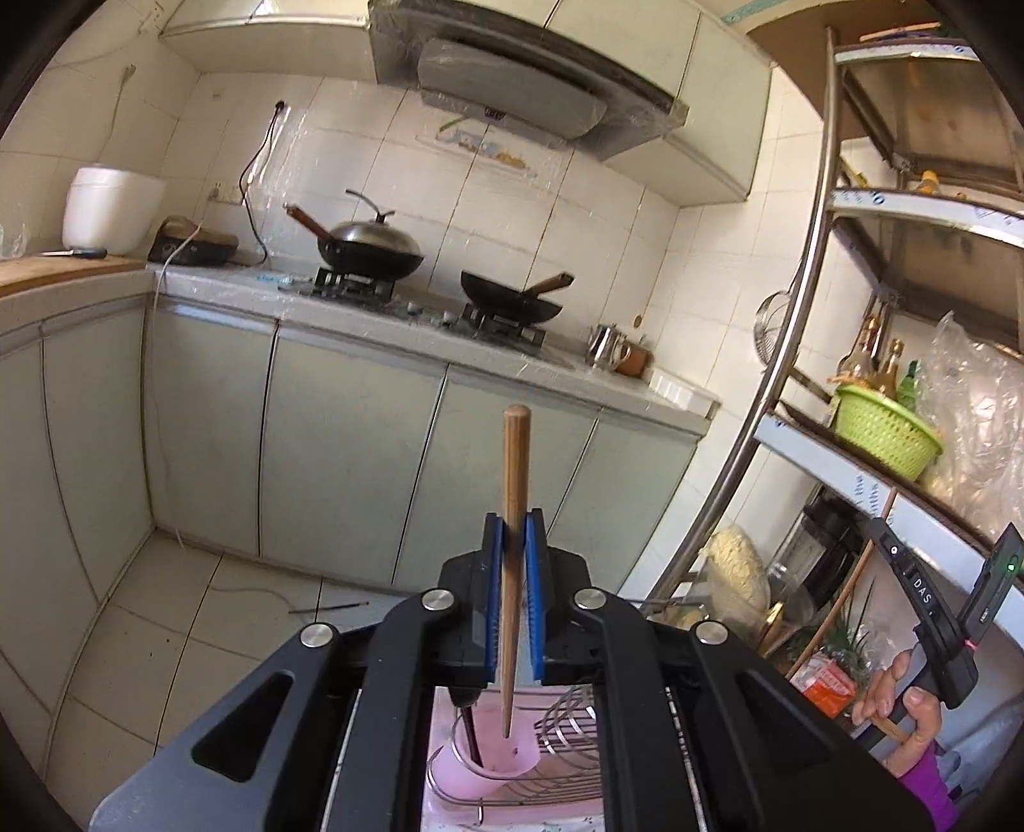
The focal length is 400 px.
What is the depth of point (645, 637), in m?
0.065
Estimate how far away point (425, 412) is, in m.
0.861
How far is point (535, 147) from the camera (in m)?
1.164
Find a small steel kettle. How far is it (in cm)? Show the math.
Location: (606, 347)
Endpoints: (589, 341), (630, 353)
Size in the image = sqrt((630 - 589)^2 + (353 - 341)^2) = 43 px
Real size ≈ 14.3 cm
Distance from the camera = focal length * real size / size in the image = 400 * 14.3 / 43 = 133.0 cm
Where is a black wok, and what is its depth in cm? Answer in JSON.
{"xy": [510, 304], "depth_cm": 101.6}
